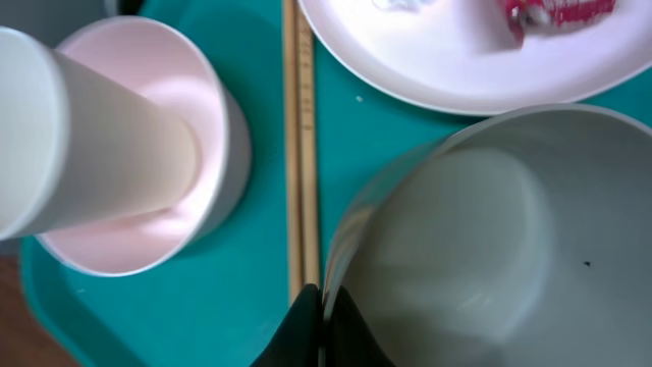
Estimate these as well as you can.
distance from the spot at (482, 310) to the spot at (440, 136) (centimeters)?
They're about 7.9 cm apart.
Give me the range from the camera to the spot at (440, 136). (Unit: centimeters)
It's roughly 15.9 cm from the lens.
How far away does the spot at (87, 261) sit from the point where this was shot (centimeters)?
About 15.3 cm from the camera.
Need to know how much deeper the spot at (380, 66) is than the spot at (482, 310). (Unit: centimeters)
About 2.9 cm further away.
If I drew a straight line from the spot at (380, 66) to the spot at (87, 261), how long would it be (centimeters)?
Somewhere around 16.5 cm.
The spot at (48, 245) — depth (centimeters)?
That's 15.2 cm.
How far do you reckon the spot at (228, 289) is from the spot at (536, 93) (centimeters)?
roughly 17.8 cm
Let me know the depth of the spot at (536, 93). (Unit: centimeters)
It's 13.9 cm away.
